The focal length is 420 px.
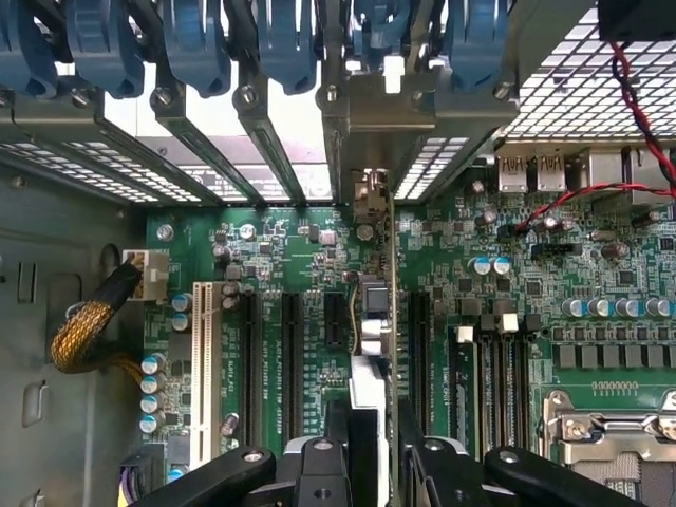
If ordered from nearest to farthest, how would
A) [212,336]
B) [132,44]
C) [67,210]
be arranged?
[132,44]
[67,210]
[212,336]

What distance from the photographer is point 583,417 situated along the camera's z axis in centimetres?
19.6

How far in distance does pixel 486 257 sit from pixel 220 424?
154 millimetres

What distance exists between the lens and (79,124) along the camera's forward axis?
0.335ft

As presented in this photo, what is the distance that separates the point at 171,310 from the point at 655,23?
0.668ft

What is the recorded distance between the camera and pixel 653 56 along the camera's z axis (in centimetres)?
11.1

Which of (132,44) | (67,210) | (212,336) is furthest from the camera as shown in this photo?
(212,336)

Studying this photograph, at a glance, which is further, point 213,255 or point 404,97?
point 213,255

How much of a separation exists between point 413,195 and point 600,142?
80 mm

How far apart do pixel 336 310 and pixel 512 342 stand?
0.280ft

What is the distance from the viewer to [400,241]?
0.208 m

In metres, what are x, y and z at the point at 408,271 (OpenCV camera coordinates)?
(0.035, 0.007, 0.207)

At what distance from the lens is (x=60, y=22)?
0.091 meters

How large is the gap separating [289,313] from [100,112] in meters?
0.125

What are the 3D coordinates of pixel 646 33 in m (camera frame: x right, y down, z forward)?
(0.059, -0.043, 0.079)

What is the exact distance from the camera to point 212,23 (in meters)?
0.086

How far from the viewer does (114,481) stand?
7.41 inches

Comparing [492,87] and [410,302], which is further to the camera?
[410,302]

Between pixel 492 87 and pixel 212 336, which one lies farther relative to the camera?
pixel 212 336

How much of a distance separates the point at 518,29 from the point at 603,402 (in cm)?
18.4

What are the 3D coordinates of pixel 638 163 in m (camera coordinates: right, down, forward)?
(0.130, -0.041, 0.178)

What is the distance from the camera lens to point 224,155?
137 mm

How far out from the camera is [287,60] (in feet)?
0.292
